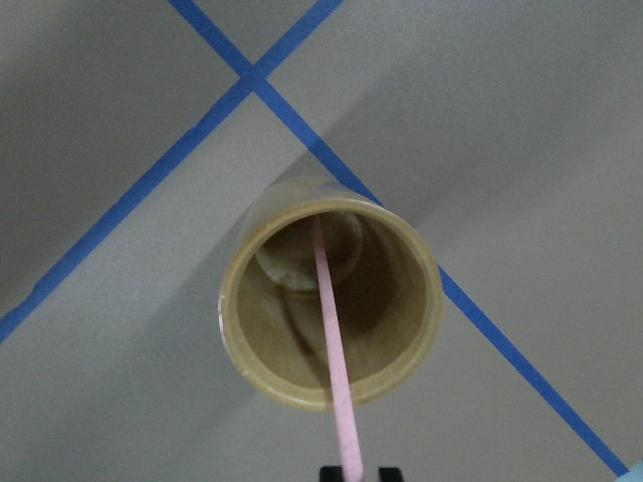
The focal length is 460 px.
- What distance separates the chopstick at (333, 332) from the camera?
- 18.4 cm
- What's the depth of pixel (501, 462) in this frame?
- 35.0 cm
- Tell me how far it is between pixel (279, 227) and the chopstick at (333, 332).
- 5.2 cm
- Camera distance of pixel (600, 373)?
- 34.3 cm
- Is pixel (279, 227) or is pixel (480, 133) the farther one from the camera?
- Pixel (480, 133)
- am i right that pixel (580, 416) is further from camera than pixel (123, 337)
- Yes
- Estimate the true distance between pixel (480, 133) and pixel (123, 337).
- 26.2 cm
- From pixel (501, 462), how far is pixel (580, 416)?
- 6.9 cm
